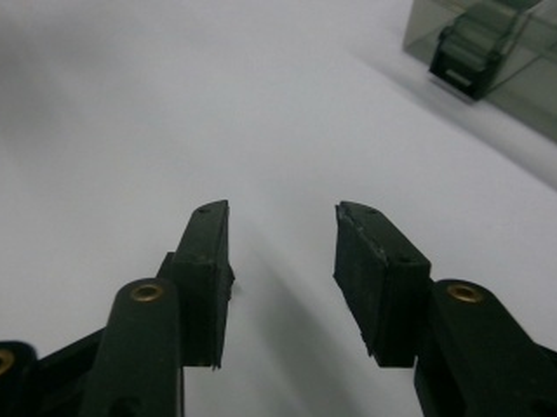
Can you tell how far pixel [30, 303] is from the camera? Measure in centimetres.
roughly 13.3 cm
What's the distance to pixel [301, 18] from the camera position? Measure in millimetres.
roughly 218 mm
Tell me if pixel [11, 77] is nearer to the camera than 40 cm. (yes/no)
yes
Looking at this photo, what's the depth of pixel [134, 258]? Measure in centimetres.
roughly 14.2 cm
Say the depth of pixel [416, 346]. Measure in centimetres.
roughly 7.1 cm
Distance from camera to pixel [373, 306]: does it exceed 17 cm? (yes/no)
no
